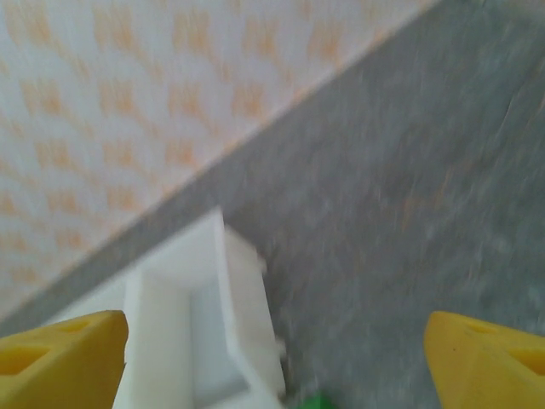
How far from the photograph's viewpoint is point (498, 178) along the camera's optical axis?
0.273 m

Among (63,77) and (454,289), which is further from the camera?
(63,77)

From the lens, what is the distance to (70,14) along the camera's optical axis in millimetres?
398

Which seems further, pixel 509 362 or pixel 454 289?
pixel 454 289

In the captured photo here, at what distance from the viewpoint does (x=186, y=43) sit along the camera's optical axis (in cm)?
44.5

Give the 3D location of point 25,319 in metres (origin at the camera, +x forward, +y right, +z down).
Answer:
(0.632, -0.481, 0.225)

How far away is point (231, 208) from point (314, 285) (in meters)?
0.182

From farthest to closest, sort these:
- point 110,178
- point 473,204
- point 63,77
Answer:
point 110,178
point 63,77
point 473,204

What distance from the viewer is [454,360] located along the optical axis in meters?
0.080

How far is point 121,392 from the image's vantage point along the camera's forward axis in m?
0.270

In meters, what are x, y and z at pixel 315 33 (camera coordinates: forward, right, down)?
(0.471, 0.056, -0.239)

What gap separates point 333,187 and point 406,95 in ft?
0.453

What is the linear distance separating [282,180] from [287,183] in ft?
0.038

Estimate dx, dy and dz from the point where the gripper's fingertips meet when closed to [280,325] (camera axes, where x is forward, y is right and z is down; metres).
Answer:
(0.221, 0.004, 0.082)

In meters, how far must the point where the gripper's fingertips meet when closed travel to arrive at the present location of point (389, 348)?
0.195

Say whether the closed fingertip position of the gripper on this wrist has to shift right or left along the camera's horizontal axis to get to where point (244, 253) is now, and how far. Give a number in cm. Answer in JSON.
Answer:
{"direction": "left", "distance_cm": 3.2}

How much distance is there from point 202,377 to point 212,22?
0.423 meters

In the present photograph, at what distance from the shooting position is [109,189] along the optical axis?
22.42 inches

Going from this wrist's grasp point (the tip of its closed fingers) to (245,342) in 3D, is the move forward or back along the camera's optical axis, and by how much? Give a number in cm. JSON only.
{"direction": "forward", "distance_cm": 15.9}

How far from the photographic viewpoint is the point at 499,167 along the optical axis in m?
0.278

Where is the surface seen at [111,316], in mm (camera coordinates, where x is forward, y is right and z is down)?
(85, -42, 30)

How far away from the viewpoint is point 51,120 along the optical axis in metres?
0.474

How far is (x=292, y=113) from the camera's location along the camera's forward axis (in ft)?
1.624

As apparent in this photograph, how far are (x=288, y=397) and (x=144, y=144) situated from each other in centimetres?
42.2

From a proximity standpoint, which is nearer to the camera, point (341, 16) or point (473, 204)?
point (473, 204)

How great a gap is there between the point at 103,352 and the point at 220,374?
0.884 ft

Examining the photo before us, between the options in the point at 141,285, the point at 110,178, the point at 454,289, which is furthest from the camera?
the point at 110,178
